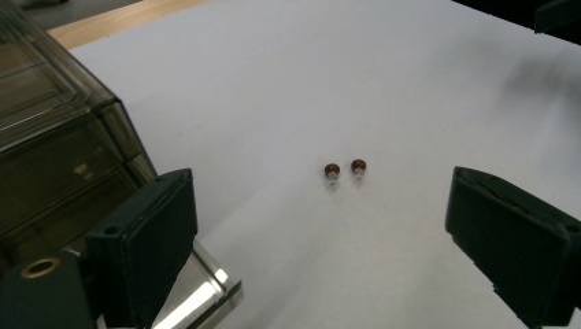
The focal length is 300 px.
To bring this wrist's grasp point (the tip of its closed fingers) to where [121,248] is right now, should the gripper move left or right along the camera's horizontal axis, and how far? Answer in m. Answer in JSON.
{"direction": "left", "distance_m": 0.043}

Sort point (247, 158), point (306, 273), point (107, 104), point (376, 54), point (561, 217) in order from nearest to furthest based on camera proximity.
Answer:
point (561, 217)
point (107, 104)
point (306, 273)
point (247, 158)
point (376, 54)

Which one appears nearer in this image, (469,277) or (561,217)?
(561,217)

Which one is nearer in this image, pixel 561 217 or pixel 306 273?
pixel 561 217

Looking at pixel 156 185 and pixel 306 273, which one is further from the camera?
pixel 306 273

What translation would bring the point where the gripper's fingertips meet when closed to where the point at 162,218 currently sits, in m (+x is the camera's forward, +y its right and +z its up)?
(-0.041, -0.041, -0.006)

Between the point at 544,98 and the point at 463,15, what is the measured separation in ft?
0.564

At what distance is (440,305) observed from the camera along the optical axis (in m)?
0.173

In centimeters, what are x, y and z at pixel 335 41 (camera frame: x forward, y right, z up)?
(34.3, 5.1, 14.2)

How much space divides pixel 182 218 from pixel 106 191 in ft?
0.236

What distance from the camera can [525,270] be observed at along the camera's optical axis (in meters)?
0.066

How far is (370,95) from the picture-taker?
0.940 ft

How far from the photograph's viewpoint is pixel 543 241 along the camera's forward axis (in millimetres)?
61

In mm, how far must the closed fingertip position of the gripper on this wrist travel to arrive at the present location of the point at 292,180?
108

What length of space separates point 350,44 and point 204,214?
10.04 inches

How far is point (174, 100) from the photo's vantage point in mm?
267

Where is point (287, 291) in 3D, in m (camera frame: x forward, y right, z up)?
(0.173, -0.002, -0.074)

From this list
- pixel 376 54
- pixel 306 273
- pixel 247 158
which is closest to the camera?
pixel 306 273

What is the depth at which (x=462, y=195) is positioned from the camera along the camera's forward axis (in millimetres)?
83

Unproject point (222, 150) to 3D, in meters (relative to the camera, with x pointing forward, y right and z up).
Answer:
(0.236, -0.054, 0.012)

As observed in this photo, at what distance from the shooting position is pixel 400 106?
28.0cm

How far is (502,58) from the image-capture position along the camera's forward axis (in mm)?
342

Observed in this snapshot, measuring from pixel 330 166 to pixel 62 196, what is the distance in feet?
0.522

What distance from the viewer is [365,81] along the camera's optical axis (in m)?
0.299

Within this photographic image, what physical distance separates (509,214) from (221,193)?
0.174 m

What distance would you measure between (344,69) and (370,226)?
179 millimetres

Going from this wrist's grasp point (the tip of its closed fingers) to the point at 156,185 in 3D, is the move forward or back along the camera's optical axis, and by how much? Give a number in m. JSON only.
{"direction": "back", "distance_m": 0.034}
